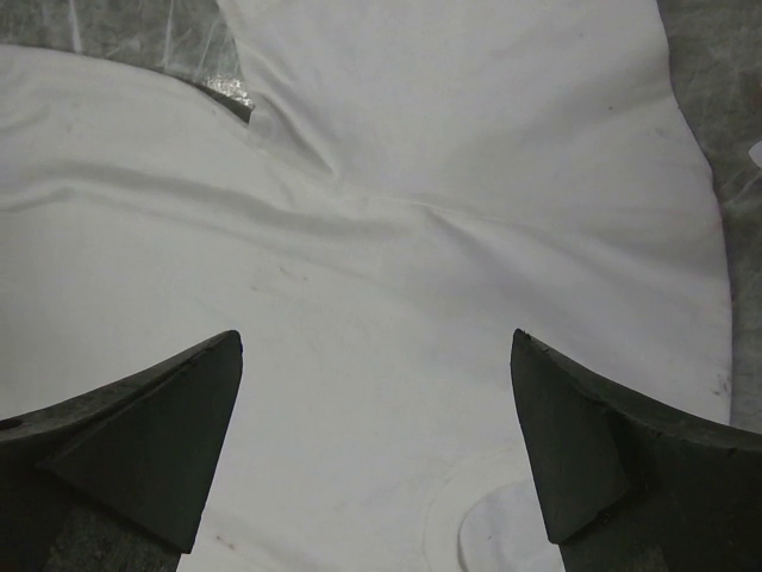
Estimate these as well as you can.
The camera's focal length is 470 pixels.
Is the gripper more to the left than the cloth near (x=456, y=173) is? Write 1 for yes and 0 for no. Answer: 1
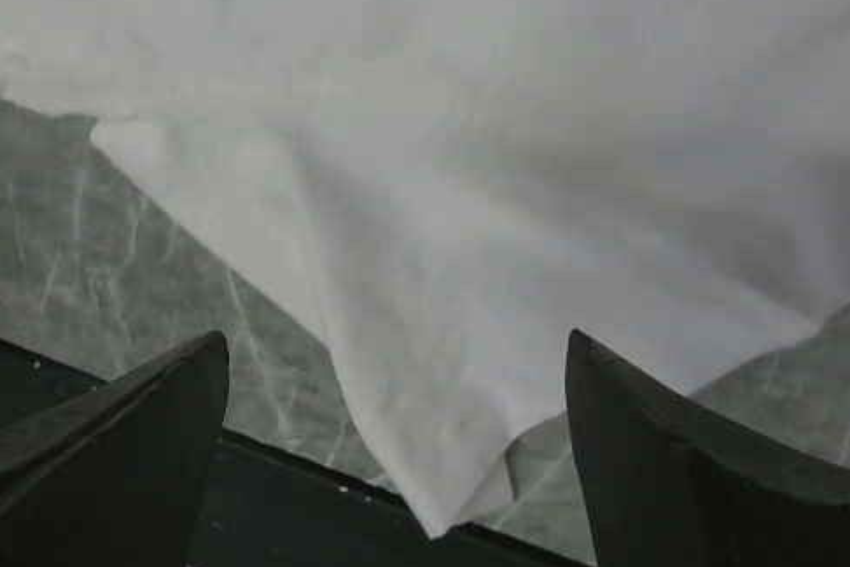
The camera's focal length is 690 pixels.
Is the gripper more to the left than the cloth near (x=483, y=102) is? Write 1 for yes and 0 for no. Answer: 1
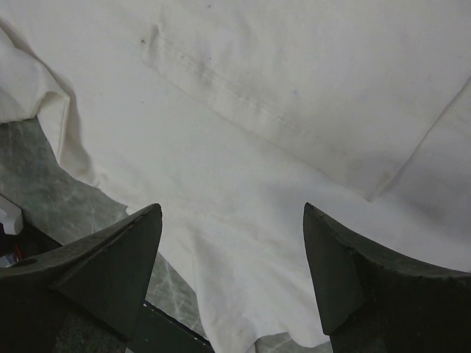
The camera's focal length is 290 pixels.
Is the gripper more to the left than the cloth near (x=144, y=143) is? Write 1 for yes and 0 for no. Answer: 0
